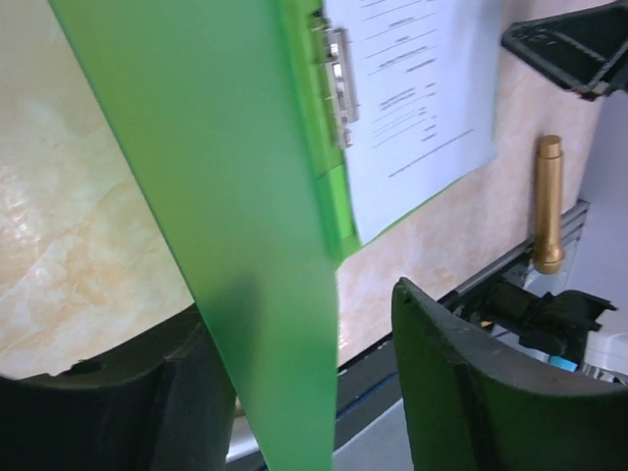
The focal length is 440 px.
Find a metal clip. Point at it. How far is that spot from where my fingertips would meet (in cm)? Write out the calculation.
Where the fingertips would meet: pixel (317, 288), depth ≈ 14.9 cm
Metal clip: pixel (337, 67), depth ≈ 32.3 cm
Forward = object depth - fingertip depth = 32.3 - 14.9 = 17.4 cm
Right of the fingertips ≈ 1.5 cm
Down from the fingertips ≈ -13.9 cm
Total distance = √(forward² + right² + down²) = √(17.4² + 1.5² + (-13.9)²) = 22.3 cm
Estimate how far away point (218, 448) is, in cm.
11.0
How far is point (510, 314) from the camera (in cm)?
59.8
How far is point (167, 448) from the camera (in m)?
0.074
